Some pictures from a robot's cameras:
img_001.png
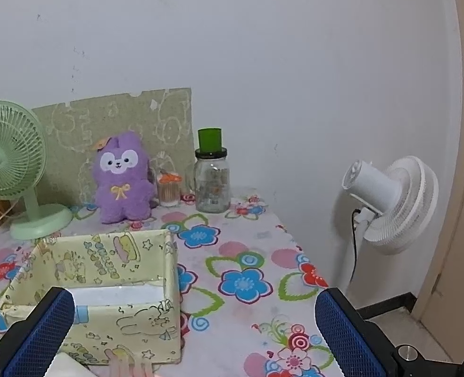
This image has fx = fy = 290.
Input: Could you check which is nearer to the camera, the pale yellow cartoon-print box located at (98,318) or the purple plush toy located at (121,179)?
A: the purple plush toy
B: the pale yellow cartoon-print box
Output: B
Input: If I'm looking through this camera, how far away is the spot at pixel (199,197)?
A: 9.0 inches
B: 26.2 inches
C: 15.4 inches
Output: B
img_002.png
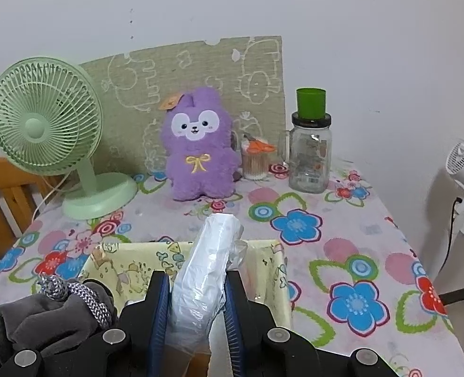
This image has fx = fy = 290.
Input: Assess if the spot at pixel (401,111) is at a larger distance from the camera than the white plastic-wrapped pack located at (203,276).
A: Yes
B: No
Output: A
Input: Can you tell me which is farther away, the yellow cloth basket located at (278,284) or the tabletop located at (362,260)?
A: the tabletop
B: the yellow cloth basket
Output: A
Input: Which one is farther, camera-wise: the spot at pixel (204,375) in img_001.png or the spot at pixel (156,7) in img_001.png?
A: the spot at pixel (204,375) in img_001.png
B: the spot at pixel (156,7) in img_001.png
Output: B
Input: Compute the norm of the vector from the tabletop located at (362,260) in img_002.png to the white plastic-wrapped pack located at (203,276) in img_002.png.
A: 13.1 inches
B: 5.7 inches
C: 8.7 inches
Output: A
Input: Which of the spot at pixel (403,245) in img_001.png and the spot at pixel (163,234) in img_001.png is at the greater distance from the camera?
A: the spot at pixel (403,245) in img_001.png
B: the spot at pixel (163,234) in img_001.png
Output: A
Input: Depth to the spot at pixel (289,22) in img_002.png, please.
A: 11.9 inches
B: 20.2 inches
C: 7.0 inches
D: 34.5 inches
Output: B
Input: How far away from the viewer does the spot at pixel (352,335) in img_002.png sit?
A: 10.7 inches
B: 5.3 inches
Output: A
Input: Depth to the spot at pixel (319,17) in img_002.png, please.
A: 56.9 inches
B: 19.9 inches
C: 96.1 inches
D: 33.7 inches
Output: B
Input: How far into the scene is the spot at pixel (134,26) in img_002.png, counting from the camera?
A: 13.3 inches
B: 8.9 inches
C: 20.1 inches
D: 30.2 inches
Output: C
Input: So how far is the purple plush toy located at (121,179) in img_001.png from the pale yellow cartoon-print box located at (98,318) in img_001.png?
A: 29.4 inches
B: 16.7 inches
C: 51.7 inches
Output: B
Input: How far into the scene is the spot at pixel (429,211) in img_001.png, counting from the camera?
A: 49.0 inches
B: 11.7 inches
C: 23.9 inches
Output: C
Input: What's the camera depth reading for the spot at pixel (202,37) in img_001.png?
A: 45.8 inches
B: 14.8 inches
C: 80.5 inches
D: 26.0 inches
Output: D
